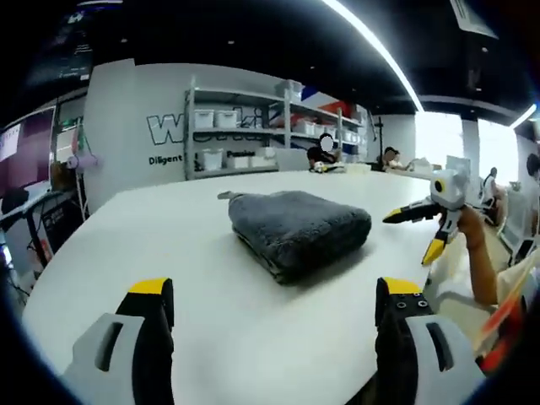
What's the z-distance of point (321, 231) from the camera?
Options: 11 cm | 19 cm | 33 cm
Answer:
19 cm
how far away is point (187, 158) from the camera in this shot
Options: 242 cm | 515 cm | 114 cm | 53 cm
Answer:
242 cm
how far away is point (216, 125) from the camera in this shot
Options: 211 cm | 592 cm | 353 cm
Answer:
211 cm
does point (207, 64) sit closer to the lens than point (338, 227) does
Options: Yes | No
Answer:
No
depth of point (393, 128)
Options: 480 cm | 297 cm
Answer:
480 cm
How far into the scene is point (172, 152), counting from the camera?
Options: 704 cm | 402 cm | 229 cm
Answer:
229 cm
